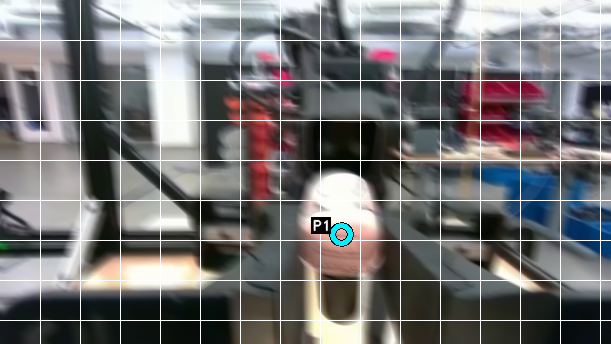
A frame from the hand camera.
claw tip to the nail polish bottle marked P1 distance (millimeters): 21
